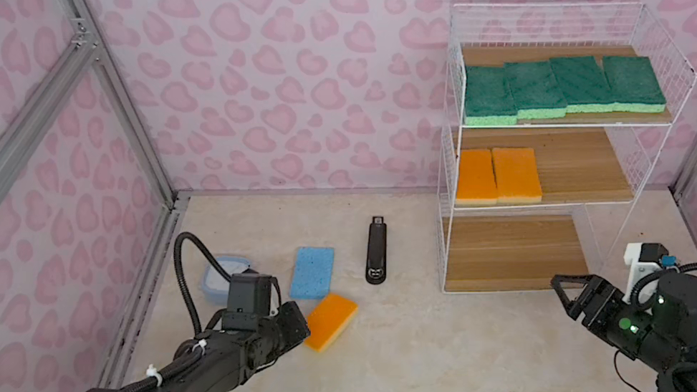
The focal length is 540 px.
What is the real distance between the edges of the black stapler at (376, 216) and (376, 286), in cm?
14.9
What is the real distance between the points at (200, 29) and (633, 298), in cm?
84.5
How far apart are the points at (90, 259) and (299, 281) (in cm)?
38.1
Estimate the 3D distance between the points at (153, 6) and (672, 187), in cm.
115.1
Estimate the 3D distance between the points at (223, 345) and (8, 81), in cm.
52.7
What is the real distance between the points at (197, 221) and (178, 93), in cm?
28.0
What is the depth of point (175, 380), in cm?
53.3
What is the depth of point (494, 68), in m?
0.785
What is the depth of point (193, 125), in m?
1.123
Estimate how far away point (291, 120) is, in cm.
112.2
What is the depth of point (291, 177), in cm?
123.9
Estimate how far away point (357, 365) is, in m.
0.967
